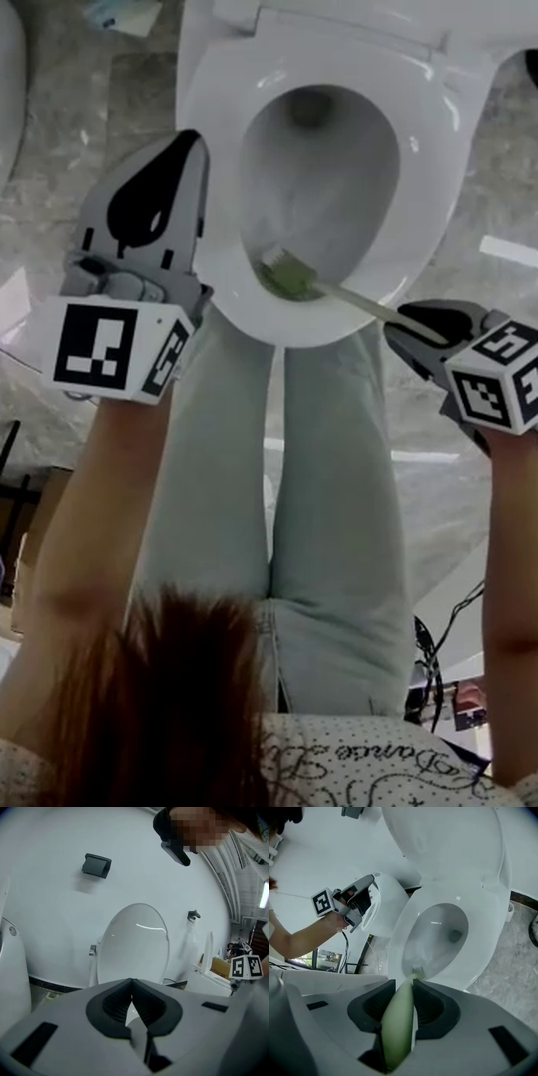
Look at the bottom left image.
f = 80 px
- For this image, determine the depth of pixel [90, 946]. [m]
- 0.516 meters.
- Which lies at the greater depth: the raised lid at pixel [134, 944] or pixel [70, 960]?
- pixel [70, 960]
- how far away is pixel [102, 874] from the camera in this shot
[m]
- Somewhere near 0.424 meters.
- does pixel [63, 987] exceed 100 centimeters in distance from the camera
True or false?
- false
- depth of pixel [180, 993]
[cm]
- 6.1 centimeters or so.
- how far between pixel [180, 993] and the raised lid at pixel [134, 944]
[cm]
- Around 27.9 centimeters.
